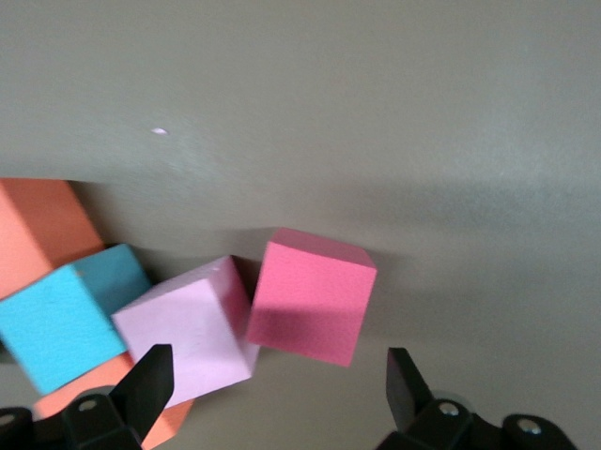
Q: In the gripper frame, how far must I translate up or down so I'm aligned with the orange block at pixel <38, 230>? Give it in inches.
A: up by 2.3 in
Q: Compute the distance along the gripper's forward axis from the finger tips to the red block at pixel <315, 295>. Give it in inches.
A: 1.5 in
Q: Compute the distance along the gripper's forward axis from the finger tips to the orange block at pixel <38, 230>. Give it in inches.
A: 2.0 in
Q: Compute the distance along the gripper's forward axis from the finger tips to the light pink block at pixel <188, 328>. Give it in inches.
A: 1.6 in
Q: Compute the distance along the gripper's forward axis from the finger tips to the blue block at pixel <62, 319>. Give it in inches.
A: 1.6 in
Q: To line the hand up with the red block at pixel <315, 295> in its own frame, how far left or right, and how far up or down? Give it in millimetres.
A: right by 17 mm; up by 23 mm
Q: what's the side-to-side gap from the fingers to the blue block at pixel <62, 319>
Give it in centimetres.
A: left by 12.6 cm
